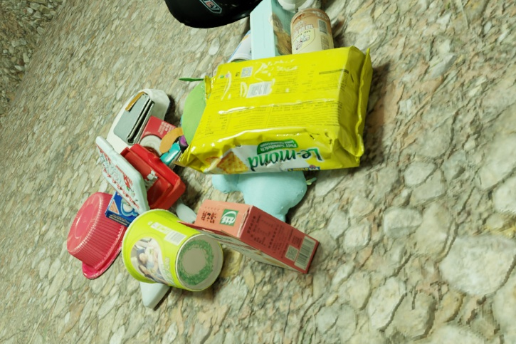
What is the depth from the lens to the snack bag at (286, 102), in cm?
82.4
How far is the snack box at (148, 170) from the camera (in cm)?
123.3
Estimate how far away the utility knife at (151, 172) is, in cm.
115.6
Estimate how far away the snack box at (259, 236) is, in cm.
77.0
